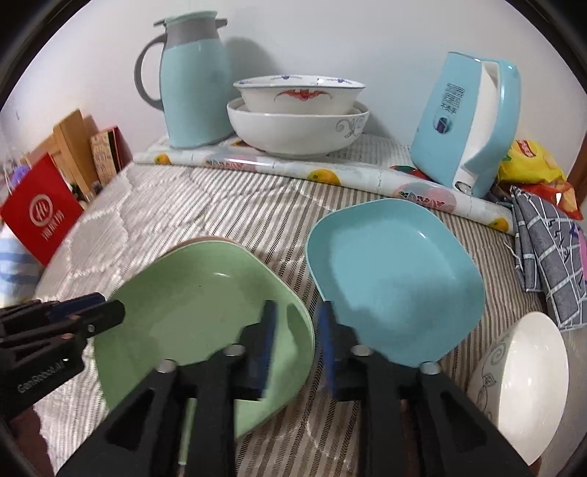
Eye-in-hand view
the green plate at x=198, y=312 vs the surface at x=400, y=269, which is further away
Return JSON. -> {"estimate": "surface at x=400, y=269"}
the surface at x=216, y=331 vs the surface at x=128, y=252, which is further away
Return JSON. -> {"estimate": "surface at x=128, y=252"}
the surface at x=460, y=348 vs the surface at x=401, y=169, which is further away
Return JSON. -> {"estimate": "surface at x=401, y=169"}
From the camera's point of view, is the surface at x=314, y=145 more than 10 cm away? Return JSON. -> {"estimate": true}
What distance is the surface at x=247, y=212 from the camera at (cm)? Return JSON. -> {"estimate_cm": 22.9}
